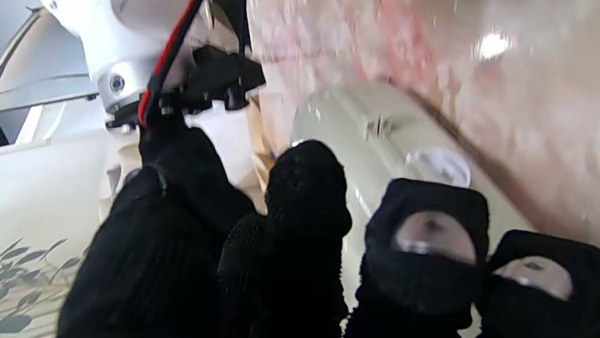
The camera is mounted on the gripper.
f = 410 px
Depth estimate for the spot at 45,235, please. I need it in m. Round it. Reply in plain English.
The camera sees the spot at 45,235 at a depth of 0.85 meters.
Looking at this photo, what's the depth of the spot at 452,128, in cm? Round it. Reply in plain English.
In camera coordinates, the spot at 452,128 has a depth of 29 centimeters.
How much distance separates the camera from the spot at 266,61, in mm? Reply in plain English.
The z-distance from the camera to the spot at 266,61 is 715 millimeters.
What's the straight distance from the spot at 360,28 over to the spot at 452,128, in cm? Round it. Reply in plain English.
The 3D distance between the spot at 360,28 and the spot at 452,128 comes to 14 centimeters.
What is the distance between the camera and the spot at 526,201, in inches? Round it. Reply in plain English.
Looking through the camera, the spot at 526,201 is about 10 inches away.
